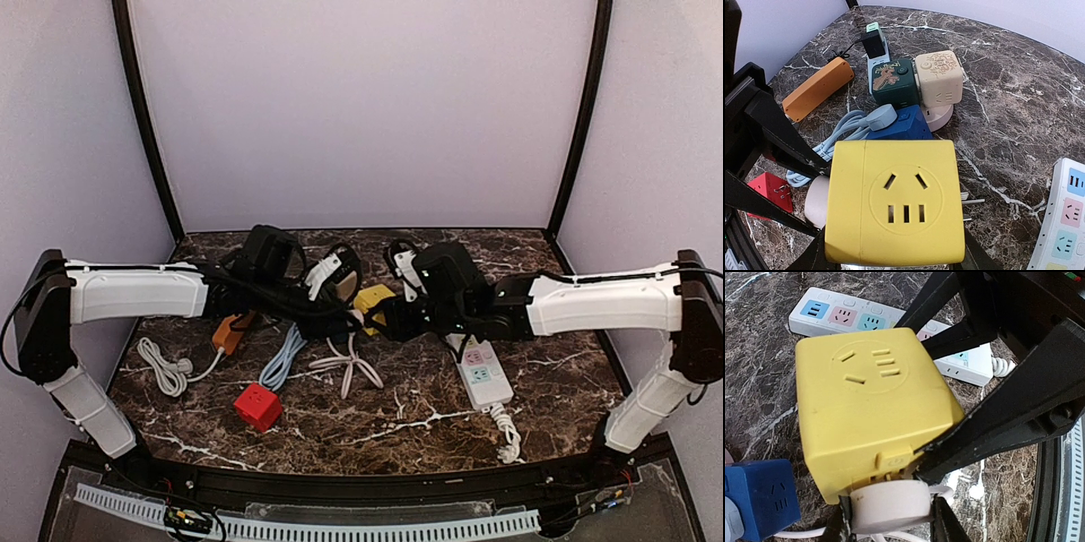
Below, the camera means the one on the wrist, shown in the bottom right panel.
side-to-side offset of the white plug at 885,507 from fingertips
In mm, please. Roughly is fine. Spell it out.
five millimetres to the left
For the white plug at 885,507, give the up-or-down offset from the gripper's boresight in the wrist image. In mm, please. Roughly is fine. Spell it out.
nineteen millimetres up
